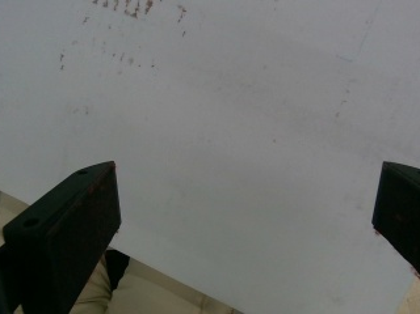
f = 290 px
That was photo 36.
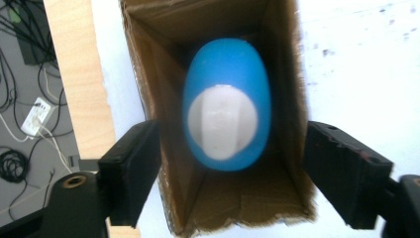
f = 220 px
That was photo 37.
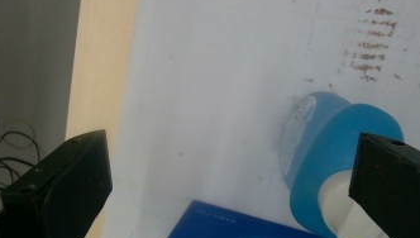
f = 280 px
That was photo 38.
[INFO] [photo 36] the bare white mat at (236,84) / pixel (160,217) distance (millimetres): 152
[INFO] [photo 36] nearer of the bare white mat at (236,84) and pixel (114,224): pixel (114,224)
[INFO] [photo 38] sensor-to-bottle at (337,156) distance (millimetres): 153
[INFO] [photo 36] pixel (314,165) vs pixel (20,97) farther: pixel (20,97)
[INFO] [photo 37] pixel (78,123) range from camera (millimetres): 349
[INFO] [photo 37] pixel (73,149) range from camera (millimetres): 1130
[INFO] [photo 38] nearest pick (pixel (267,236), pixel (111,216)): pixel (267,236)
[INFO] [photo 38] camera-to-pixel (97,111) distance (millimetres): 340
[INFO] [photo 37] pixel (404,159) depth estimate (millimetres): 255
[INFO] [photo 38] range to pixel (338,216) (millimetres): 130
